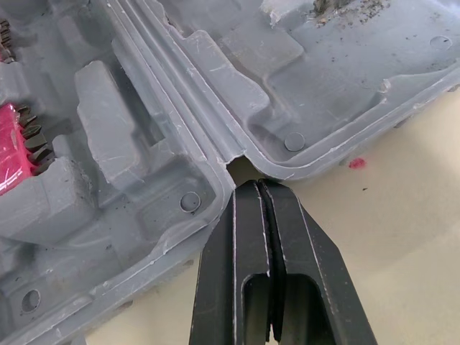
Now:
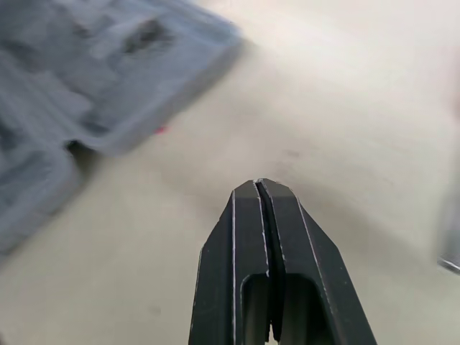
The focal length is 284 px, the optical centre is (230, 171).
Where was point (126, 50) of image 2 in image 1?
[314, 8]
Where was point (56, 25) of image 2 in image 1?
out of view
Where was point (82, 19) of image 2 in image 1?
out of view
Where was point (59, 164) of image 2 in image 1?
[214, 191]
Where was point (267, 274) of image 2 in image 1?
on the gripper
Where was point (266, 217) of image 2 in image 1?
on the gripper
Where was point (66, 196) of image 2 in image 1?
hidden
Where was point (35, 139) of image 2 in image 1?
[181, 138]
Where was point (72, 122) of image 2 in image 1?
[238, 125]
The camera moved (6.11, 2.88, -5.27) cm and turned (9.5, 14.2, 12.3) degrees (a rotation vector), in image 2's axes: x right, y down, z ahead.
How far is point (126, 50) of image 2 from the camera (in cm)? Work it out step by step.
In image 1: (314, 8)
Lens distortion: small
Corrected for the turn = (314, 8) rotated by (-9.5, -14.2, -12.3) degrees = (210, 63)
Parallax in x = 210 - 126 = 84 px
Pixels from centre = 210 - 230 = -20 px
Depth = (focal length * move right - pixels from centre * move ahead) / parallax = (284 * 6.11 - (-20) * (-5.27)) / 84 = (1735.24 - 105.4) / 84 = 1629.84 / 84 = 19.4 cm
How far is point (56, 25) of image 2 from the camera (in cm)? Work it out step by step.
In image 1: out of view, so can't triangulate
Estimated depth ~ 21.3 cm
